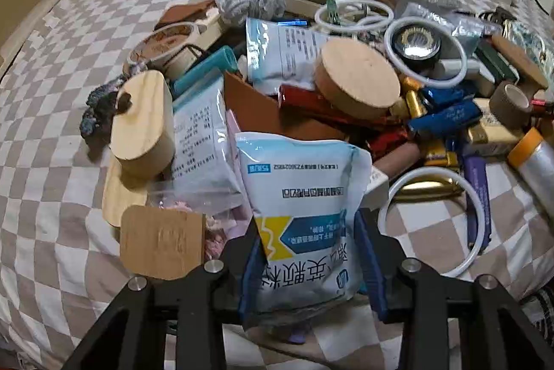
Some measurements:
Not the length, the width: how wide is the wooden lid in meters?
0.064 m
